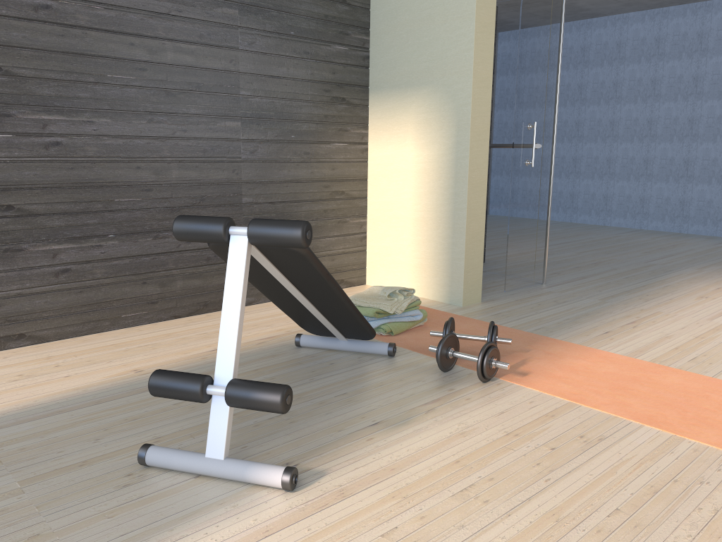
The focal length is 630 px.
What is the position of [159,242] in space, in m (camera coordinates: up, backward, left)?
(0.16, -3.43, 1.10)

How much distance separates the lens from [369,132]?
4.36 metres

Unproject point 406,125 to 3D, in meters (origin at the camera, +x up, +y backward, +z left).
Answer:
(0.95, -4.11, -0.30)

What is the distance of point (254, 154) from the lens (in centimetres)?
376

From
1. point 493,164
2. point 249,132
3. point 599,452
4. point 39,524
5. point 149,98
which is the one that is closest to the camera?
point 39,524

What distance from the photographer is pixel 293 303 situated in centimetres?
252

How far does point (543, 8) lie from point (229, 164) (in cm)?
231

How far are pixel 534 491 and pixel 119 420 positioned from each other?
142cm

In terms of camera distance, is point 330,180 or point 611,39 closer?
point 330,180

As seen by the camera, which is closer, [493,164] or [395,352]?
[395,352]

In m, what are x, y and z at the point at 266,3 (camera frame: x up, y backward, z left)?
(1.57, -3.67, 0.55)

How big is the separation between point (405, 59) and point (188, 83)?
1425mm

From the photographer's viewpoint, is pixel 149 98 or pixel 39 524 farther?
pixel 149 98

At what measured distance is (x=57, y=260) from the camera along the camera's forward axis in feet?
10.1

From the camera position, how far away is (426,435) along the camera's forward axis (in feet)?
7.03

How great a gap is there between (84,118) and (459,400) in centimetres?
223

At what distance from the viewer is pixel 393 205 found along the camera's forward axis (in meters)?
4.28

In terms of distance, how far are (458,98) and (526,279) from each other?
1.43 meters

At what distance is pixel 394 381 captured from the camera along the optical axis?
2639 mm

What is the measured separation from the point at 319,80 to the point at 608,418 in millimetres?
2731

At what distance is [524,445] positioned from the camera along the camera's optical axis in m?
2.07

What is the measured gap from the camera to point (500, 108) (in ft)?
15.7

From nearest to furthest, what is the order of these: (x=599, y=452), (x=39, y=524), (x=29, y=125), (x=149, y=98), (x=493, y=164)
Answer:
(x=39, y=524)
(x=599, y=452)
(x=29, y=125)
(x=149, y=98)
(x=493, y=164)
